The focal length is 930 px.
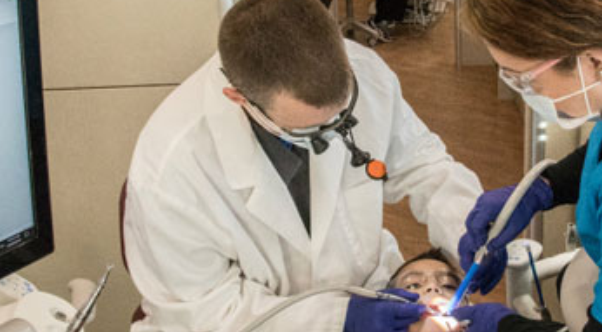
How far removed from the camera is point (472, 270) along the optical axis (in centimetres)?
157

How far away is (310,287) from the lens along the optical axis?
71.1 inches

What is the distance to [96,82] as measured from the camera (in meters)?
2.35

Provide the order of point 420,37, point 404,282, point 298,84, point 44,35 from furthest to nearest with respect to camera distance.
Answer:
point 420,37
point 44,35
point 404,282
point 298,84

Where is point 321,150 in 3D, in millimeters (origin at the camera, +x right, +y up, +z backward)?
(35, 27, -1594)

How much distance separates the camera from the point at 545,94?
1192 mm

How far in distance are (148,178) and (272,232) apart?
25cm

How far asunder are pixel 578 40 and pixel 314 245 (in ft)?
2.65

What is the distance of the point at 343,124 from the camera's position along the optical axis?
1577 mm

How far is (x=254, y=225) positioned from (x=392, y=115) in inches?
16.0

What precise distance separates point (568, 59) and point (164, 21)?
1.33m

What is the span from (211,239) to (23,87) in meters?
0.59

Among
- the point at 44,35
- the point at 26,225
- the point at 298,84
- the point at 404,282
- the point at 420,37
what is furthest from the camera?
the point at 420,37

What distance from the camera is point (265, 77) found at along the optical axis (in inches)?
58.4

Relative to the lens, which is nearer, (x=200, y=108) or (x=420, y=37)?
(x=200, y=108)

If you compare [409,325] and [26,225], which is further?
[409,325]

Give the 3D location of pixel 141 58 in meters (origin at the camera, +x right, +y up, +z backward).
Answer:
(-0.38, 0.26, -2.31)

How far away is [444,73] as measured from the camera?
5.51 meters

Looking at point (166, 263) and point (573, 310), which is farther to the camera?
point (166, 263)

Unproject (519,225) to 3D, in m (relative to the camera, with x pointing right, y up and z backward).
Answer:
(0.39, -0.11, -1.62)

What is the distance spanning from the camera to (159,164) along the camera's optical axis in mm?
1648

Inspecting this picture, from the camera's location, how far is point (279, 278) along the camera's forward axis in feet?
5.83

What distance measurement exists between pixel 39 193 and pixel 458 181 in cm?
98
